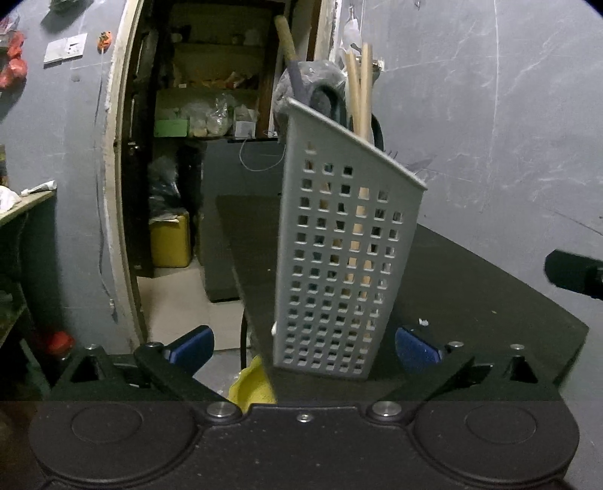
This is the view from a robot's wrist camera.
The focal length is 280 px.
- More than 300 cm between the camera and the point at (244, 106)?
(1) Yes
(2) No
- 2
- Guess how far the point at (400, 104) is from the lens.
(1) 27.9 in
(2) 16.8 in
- 1
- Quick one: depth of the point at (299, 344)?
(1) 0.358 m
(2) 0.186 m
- 2
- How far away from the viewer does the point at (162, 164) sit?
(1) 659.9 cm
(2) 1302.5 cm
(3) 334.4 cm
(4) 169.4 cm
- 4
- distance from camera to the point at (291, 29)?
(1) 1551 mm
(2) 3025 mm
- 1
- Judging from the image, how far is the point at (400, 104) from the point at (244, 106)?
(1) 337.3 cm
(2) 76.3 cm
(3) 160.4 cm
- 3
